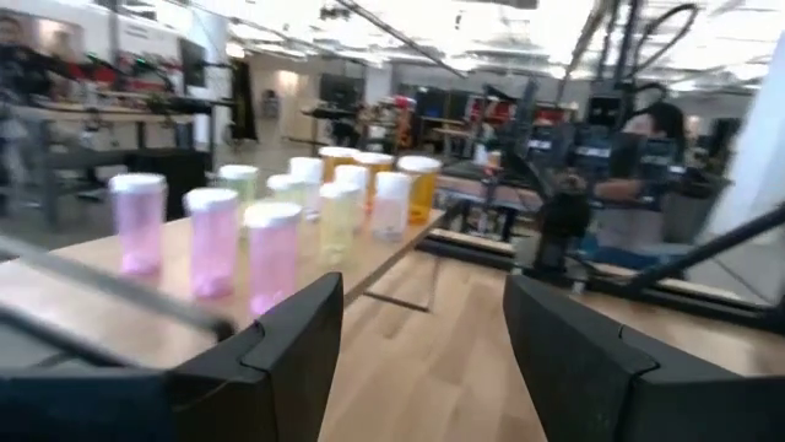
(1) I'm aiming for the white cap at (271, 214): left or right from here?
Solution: left
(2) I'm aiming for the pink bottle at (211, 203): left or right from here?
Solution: left
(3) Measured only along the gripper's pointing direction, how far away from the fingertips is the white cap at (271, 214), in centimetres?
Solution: about 10cm
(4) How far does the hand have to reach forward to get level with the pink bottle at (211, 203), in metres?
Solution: about 0.11m
